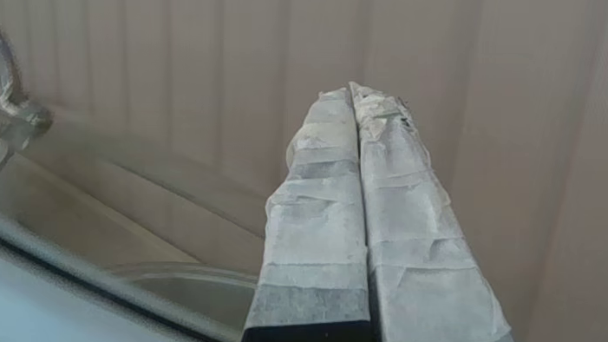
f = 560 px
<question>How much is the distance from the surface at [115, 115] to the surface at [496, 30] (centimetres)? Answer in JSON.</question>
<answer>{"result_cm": 43.1}</answer>
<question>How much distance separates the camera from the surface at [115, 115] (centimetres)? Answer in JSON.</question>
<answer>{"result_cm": 60.5}</answer>
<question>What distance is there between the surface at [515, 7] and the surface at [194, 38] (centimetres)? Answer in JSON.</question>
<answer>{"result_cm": 28.3}</answer>
